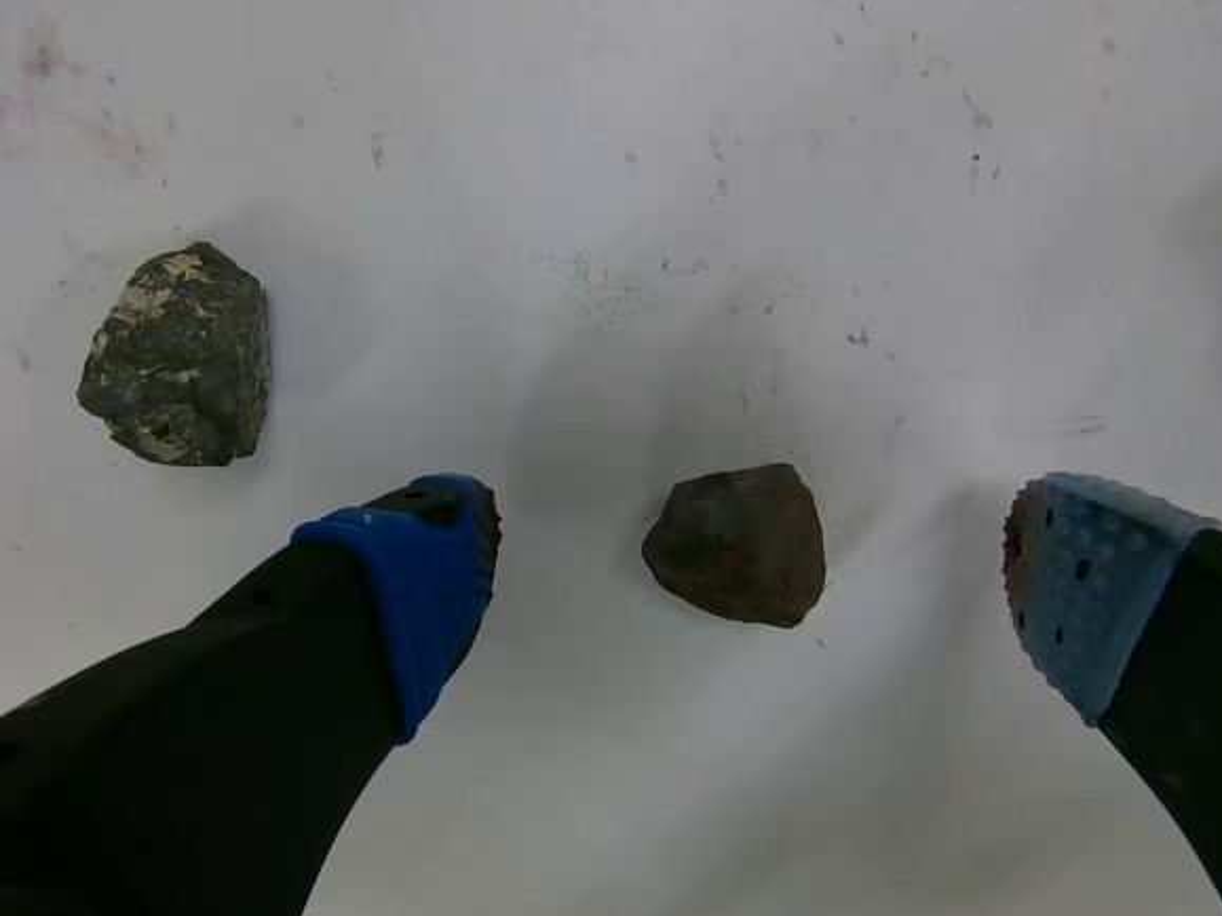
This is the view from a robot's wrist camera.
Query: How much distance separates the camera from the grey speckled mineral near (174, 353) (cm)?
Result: The depth is 9.8 cm.
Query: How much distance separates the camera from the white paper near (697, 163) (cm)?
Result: The depth is 10.6 cm.
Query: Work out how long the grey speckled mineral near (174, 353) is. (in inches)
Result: It measures roughly 1.1 in.
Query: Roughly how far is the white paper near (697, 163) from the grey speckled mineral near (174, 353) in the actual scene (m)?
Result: Roughly 0.068 m in a straight line.
